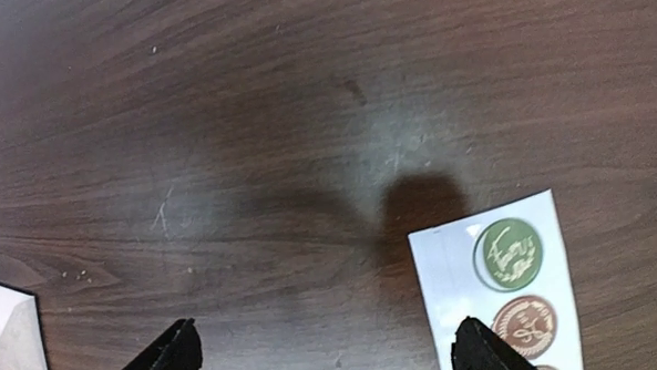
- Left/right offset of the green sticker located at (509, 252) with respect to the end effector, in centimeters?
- Right by 8.0 centimeters.
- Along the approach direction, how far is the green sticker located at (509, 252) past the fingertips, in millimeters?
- 52 millimeters.
